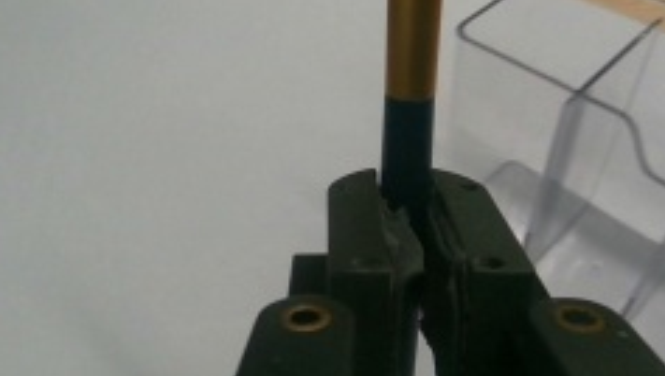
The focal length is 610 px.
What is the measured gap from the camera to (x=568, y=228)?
20.4 centimetres

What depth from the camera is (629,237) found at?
185 mm

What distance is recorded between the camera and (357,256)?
81mm

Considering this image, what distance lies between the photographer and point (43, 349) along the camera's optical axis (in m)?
0.245

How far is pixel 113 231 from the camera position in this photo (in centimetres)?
28.3

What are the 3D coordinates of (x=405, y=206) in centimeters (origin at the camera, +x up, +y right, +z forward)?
(-0.3, 1.2, 9.8)

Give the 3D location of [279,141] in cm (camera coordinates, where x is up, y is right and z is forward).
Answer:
(2.4, -2.7, 31.5)

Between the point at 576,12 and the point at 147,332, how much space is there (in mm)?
206

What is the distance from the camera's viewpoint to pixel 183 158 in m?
0.311

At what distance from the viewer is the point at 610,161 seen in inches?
6.86

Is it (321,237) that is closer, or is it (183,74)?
(321,237)

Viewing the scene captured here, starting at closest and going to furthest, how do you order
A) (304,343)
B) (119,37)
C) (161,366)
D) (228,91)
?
(304,343) < (161,366) < (228,91) < (119,37)

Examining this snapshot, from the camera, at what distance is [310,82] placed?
345 millimetres

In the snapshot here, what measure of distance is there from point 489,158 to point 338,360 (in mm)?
163

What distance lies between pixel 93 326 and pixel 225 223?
0.233 ft

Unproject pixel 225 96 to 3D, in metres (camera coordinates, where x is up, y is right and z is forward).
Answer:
(0.051, -0.059, 0.342)

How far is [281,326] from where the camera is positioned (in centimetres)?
7.1

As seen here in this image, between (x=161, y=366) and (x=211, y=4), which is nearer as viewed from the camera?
(x=161, y=366)

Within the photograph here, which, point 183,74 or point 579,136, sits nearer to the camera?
point 579,136

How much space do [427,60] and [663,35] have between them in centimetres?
15.7

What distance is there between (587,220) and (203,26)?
0.278 meters

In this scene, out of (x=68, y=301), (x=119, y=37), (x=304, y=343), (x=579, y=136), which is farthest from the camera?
(x=119, y=37)

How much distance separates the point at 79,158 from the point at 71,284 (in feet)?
0.259
